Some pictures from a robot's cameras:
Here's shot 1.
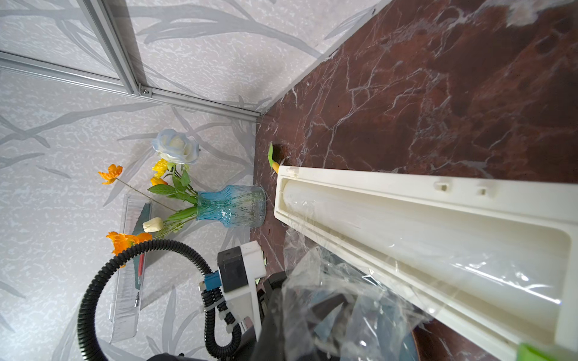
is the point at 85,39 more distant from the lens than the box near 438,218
yep
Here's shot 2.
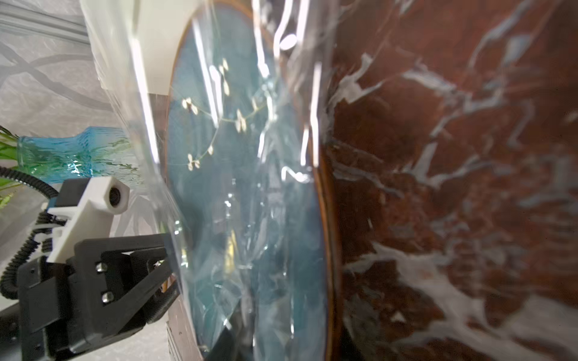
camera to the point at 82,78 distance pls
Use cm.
Approximately 51.0 centimetres.
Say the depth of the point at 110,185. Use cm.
It's 20.5 centimetres away.
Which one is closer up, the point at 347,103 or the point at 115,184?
The point at 347,103 is closer to the camera.
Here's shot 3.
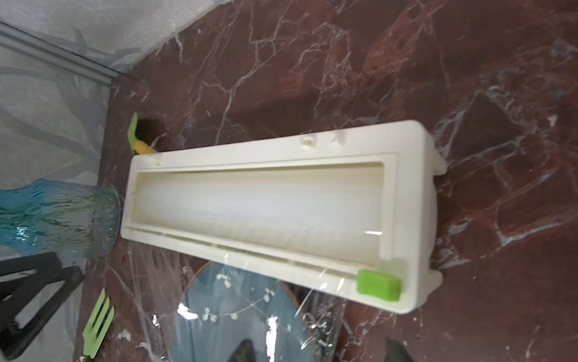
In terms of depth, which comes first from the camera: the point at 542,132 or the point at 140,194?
The closer one is the point at 542,132.
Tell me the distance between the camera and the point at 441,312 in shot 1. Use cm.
That's 13.8 centimetres.
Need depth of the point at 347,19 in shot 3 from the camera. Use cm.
About 27.9 centimetres from the camera.
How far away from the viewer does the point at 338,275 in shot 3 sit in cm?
15.8 centimetres or so.
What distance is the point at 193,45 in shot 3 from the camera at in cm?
About 47.3 centimetres.
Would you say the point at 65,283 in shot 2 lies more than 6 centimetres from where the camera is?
yep
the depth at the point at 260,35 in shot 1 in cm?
Estimated at 40.6 centimetres.
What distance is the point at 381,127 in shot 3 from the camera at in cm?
Depth: 15.6 centimetres.
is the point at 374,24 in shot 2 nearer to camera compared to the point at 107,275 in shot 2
yep
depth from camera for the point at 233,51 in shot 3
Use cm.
I'd say 39.8 centimetres.
